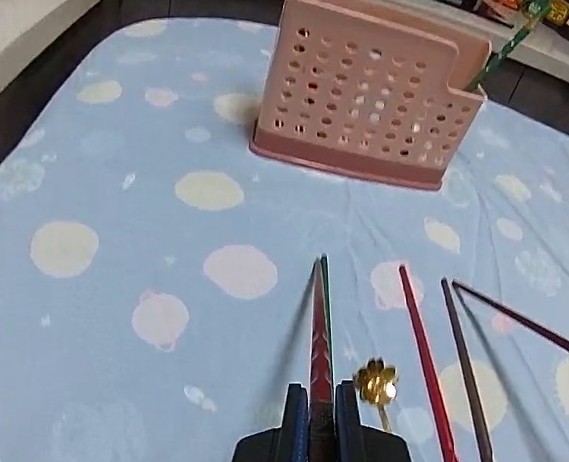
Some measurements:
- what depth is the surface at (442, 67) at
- Its depth is about 34.3 cm.
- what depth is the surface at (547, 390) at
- Its depth is about 28.3 cm.
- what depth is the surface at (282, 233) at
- Its depth is about 34.2 cm.
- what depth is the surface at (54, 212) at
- Its depth is about 31.2 cm.
